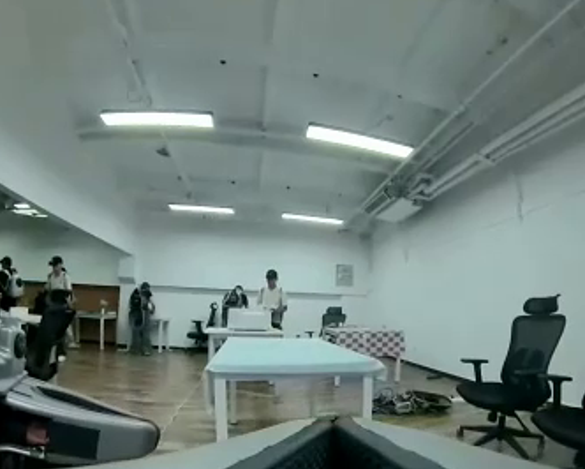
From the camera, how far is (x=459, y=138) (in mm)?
3024

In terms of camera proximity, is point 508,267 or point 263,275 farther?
point 263,275

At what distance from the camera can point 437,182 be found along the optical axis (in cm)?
338.0

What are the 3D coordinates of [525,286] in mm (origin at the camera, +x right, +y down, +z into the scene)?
(2569, 475, 2244)

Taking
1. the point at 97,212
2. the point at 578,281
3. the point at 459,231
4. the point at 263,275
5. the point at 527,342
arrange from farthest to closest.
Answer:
the point at 263,275
the point at 97,212
the point at 459,231
the point at 578,281
the point at 527,342

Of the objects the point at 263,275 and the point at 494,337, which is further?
the point at 263,275

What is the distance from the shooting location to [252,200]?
563.3 cm

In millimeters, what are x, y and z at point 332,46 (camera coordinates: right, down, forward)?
(360, -2040, 2665)

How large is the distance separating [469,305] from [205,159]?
15.742ft

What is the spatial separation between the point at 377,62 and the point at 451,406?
383.1 centimetres

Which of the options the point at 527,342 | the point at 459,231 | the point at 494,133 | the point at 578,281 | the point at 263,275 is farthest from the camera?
the point at 263,275

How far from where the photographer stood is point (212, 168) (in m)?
4.915

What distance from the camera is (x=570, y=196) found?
6.153ft

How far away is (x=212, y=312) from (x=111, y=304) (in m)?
2.356

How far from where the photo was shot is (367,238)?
6614mm

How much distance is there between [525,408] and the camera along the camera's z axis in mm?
1069

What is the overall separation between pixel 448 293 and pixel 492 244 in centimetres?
107.4

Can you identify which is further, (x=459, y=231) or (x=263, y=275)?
(x=263, y=275)

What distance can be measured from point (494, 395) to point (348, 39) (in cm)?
347.1

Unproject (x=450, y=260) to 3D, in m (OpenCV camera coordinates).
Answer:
(2.403, 0.324, 3.640)

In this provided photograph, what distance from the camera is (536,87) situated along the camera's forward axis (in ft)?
7.087

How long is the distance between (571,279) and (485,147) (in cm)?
166.2

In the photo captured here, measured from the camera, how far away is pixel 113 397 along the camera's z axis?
227.5 cm
